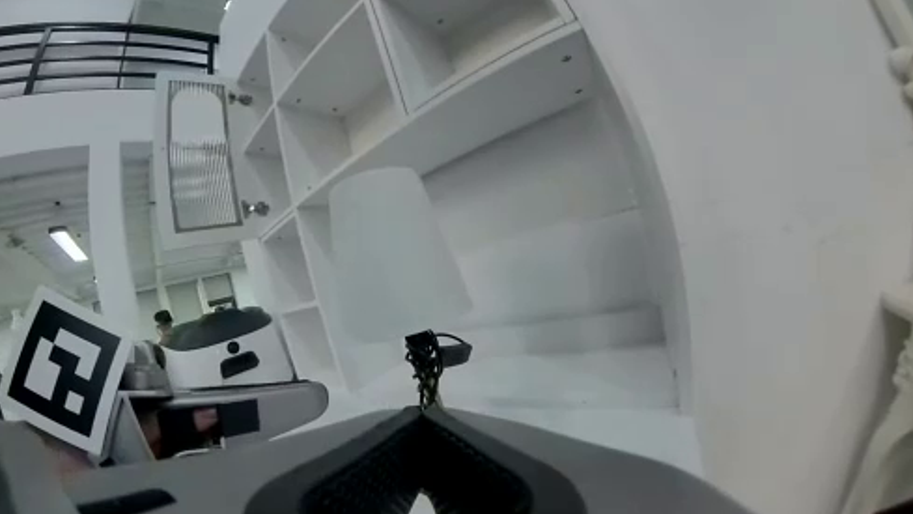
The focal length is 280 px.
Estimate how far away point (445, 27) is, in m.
0.550
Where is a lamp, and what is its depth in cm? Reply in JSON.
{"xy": [394, 255], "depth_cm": 27.8}
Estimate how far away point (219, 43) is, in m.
1.839
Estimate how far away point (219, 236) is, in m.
0.764
